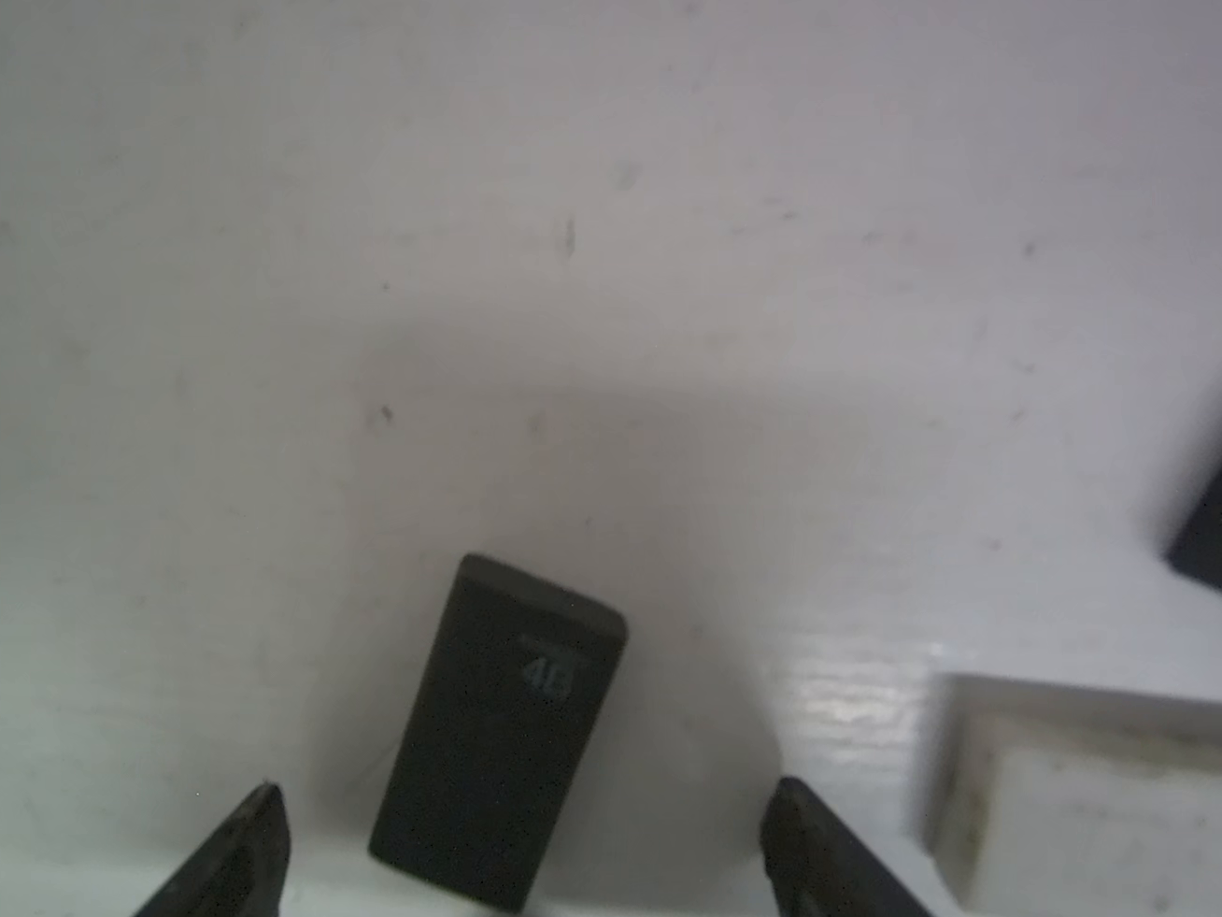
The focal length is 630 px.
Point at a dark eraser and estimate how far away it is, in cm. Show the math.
Position in the image: (523, 660)
Opposite edges: (434, 884), (550, 584)
Size in pixels = √((550 − 434)² + (884 − 584)²) = 322 px
Real size ≈ 4.5 cm
Distance from the camera = focal length × real size ÷ size in pixels = 630 × 4.5 ÷ 322 = 8.8 cm
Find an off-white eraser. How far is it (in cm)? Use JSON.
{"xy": [1171, 838], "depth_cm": 8.0}
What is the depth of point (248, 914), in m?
0.083
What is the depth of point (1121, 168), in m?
0.072
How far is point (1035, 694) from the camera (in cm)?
8.7
